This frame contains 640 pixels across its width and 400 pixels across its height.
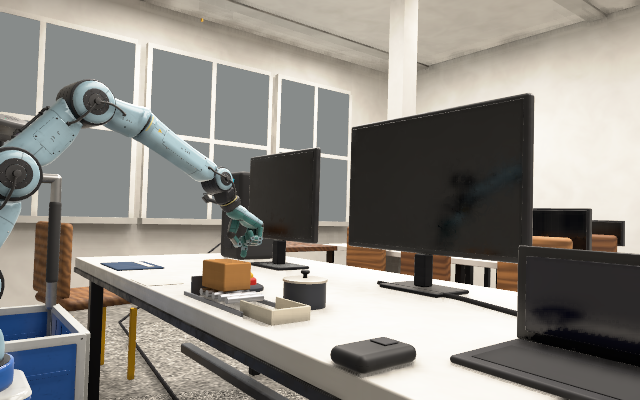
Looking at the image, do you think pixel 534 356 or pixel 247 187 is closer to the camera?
pixel 534 356

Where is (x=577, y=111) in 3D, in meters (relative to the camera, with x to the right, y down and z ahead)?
(2.870, -0.986, 5.301)

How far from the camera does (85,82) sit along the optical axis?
1.117 m

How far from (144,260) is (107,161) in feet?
9.294

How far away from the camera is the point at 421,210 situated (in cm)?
166.4

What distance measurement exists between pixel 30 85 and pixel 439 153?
4.281 m

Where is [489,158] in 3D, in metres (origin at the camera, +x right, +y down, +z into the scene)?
(0.521, -0.128, 1.462)

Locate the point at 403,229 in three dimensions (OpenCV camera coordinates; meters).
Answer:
(0.303, 0.107, 1.726)

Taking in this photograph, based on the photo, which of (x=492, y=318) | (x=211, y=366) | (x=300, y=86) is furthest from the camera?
(x=300, y=86)

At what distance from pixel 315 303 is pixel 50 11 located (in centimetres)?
468.8

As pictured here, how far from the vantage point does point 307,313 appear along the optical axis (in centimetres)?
114.4

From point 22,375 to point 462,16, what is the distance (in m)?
5.352

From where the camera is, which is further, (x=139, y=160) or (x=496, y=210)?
(x=139, y=160)

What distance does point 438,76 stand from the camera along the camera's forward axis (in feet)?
22.475

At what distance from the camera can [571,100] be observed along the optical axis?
5358mm

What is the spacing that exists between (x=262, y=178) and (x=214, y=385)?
4.200ft

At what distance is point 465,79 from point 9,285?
19.059ft

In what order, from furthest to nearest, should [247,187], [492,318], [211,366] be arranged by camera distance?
[247,187], [211,366], [492,318]

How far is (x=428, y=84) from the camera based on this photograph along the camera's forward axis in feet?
22.931

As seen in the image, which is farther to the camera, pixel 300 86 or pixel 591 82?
pixel 300 86

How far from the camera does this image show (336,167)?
6697 millimetres

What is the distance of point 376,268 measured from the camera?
12.181 ft

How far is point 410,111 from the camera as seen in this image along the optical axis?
4.291 m
